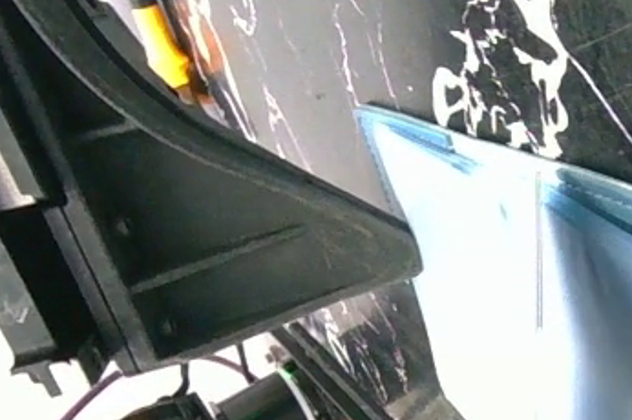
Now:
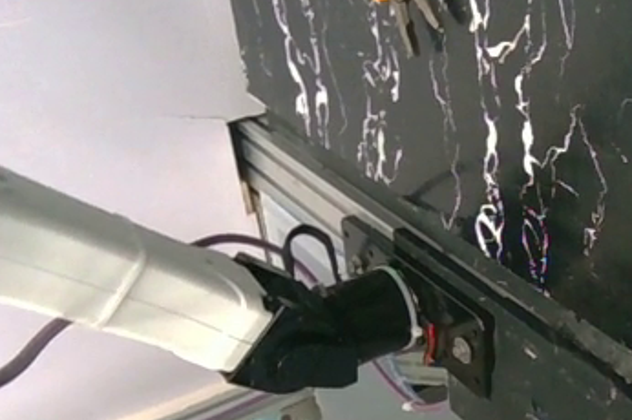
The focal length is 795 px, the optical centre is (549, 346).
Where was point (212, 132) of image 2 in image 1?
hidden
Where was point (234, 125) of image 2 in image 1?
hidden
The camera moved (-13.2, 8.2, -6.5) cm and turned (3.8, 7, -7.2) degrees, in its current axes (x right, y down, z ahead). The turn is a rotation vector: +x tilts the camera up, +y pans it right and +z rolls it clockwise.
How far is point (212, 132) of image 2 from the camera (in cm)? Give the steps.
Same point in image 1: hidden, so can't triangulate
Estimated depth ≈ 75.2 cm
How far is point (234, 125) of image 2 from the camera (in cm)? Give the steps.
Same point in image 1: hidden, so can't triangulate
Estimated depth ≈ 76.1 cm
